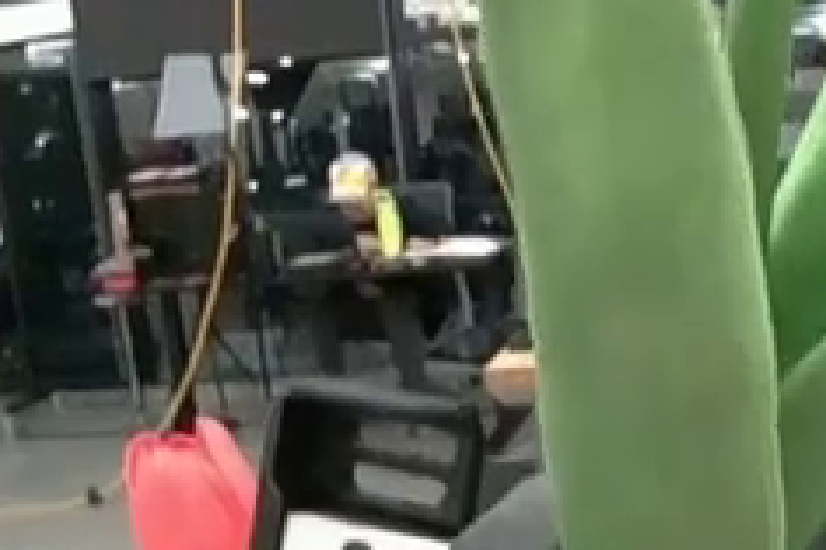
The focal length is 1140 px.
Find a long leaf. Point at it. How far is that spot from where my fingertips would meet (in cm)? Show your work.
Where the fingertips would meet: pixel (687, 535), depth ≈ 11.0 cm
Long leaf: pixel (607, 64), depth ≈ 6.6 cm
Ahead = object depth − fingertip depth = 6.6 − 11.0 = -4.4 cm
Right of the fingertips ≈ -0.9 cm
Down from the fingertips ≈ -3.5 cm
Distance = √(ahead² + right² + down²) = √((-4.4)² + (-0.9)² + (-3.5)²) = 5.7 cm
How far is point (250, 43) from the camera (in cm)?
498.6
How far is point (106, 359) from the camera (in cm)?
506.5
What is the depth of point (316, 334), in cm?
472.0
